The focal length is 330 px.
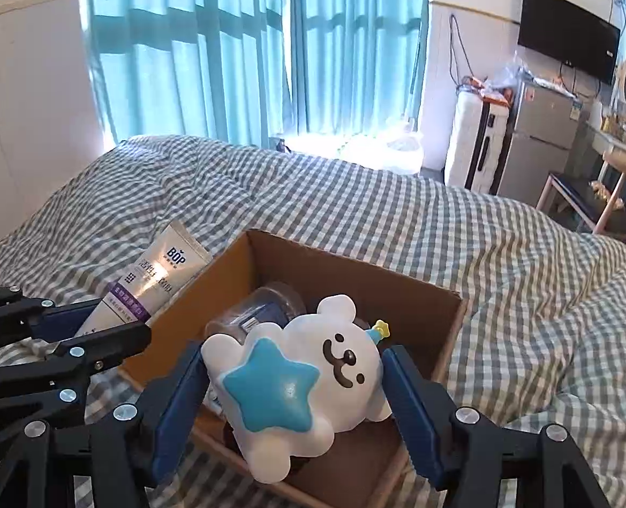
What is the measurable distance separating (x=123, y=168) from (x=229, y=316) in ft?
1.542

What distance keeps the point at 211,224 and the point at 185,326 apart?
0.242m

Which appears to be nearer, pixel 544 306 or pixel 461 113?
pixel 544 306

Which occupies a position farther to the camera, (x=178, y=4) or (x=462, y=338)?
(x=178, y=4)

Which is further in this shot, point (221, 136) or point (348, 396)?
point (221, 136)

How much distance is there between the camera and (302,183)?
1.823 ft

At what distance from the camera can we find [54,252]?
1.326 feet

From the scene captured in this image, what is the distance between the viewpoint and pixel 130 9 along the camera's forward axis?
0.776 metres

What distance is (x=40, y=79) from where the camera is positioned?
1.721ft

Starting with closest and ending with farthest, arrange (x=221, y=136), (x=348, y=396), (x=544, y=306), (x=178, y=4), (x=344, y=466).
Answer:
(x=348, y=396), (x=344, y=466), (x=544, y=306), (x=178, y=4), (x=221, y=136)

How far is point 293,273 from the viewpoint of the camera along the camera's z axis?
326 millimetres

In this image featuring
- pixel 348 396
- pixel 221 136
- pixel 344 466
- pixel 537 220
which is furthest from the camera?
pixel 221 136

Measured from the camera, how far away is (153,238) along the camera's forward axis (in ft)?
1.479

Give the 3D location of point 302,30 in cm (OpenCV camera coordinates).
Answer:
(-5.4, -152.3, 187.1)

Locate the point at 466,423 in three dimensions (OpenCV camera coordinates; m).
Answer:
(0.039, 0.042, 0.069)

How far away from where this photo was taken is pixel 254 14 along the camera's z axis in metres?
1.421

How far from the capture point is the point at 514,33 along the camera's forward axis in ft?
4.536

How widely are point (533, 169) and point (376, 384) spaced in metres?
1.969

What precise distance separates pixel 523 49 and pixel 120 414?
89.85 inches

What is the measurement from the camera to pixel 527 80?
1.324 meters

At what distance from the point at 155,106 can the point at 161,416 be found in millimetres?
1305

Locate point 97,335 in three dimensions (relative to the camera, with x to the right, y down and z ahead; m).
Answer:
(-0.098, 0.037, 0.125)

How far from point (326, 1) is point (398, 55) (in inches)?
23.66
